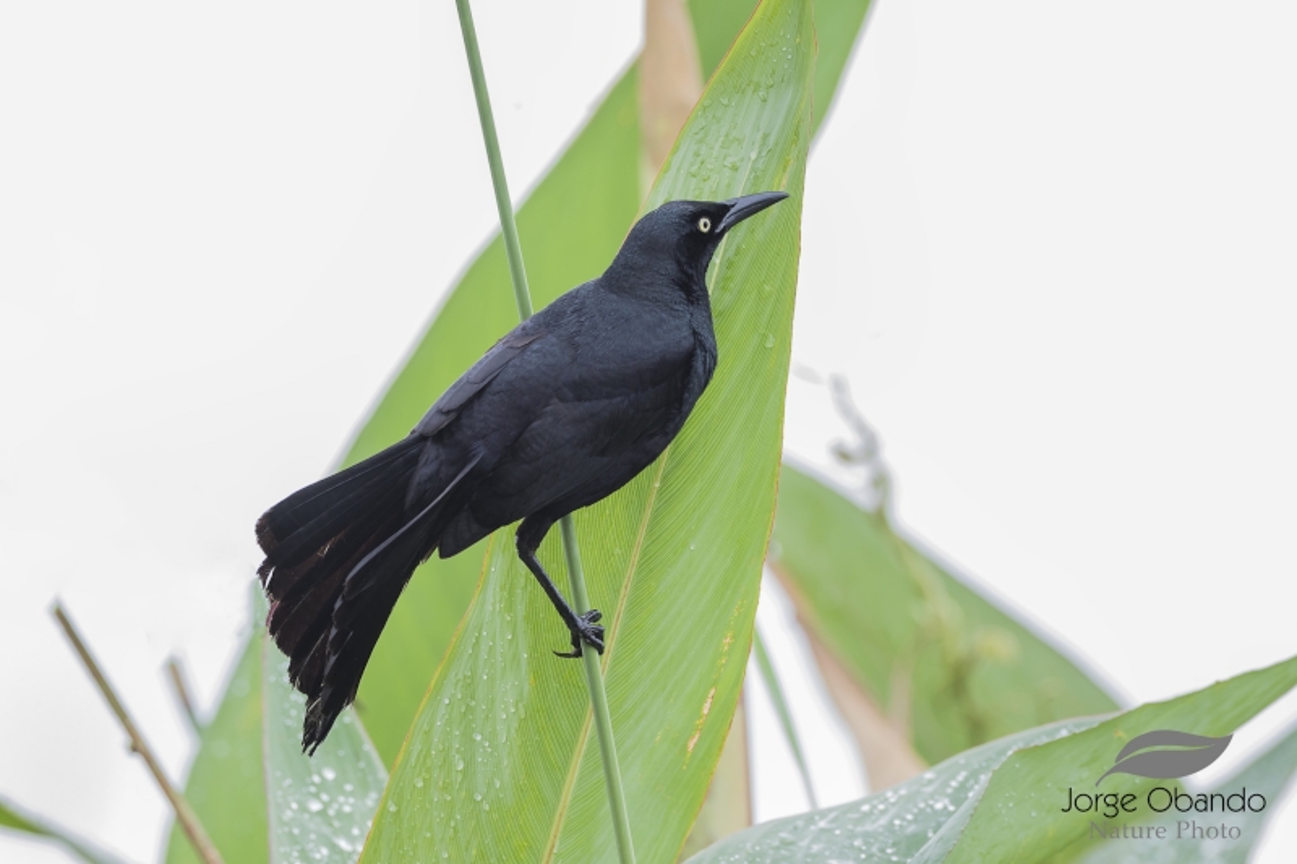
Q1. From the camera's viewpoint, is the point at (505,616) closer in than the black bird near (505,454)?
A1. nope

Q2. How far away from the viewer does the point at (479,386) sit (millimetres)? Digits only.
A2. 811

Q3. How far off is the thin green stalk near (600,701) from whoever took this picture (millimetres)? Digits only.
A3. 791

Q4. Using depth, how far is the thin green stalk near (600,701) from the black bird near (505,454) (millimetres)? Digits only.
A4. 119

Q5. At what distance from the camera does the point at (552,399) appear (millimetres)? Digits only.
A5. 808

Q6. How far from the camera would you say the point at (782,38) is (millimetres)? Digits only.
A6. 899

